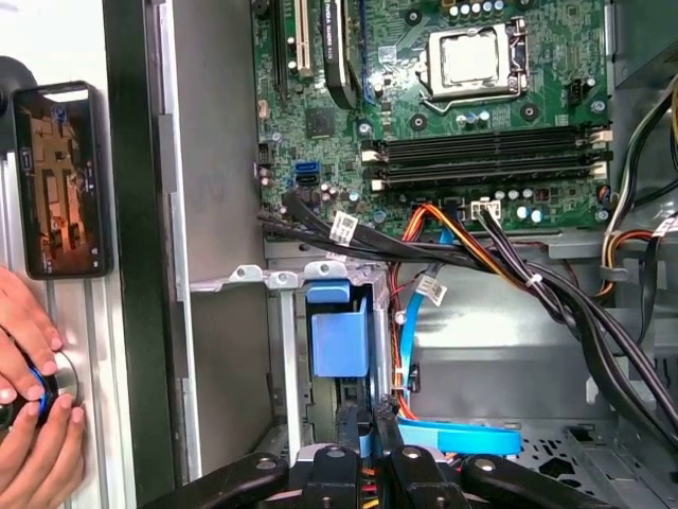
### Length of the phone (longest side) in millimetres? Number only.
164

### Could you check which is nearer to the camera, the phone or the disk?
disk

